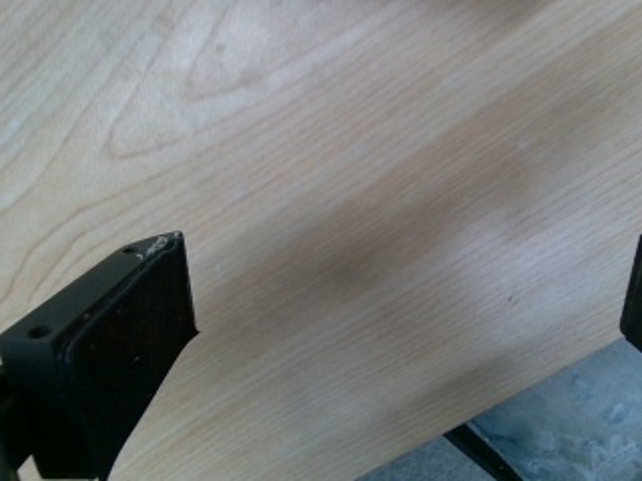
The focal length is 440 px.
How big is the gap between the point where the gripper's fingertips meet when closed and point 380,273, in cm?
1.7

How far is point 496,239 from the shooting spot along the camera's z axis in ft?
0.386

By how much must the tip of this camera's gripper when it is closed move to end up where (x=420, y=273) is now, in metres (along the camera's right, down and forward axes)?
(0.008, 0.007, 0.013)

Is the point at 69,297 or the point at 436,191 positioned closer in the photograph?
the point at 69,297

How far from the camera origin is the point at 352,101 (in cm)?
11.2

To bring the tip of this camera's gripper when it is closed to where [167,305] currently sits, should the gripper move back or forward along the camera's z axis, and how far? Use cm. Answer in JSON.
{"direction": "back", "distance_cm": 2.6}

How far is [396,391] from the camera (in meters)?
0.135

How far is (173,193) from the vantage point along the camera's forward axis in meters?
0.126

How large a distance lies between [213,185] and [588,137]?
0.331 ft

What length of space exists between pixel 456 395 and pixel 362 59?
0.103 meters

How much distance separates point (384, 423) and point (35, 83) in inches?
5.52

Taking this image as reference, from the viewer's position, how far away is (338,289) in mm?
128

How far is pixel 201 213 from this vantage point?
126 millimetres

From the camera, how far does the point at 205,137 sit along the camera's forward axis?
120mm

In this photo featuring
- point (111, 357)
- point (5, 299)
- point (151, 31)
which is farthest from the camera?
point (5, 299)

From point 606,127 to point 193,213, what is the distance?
0.372 feet

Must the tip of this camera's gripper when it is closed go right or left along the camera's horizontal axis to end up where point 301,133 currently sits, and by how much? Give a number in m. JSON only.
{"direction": "left", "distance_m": 0.025}

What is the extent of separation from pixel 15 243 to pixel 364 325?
10.6cm

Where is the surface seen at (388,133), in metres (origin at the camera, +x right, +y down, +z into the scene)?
(0.018, -0.028, 0.113)

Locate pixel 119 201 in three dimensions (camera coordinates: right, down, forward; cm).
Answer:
(-5.6, -1.1, 12.8)

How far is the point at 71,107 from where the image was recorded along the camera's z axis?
0.122 metres

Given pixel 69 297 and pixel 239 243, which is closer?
pixel 69 297

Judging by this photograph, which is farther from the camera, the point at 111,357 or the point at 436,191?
the point at 436,191

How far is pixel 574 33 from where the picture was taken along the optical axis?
0.101 meters

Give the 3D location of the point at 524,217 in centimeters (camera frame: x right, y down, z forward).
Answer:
(5.6, -0.6, 11.5)

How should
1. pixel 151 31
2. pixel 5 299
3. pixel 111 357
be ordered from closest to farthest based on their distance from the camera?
pixel 111 357
pixel 151 31
pixel 5 299

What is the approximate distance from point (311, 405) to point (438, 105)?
9.9 cm
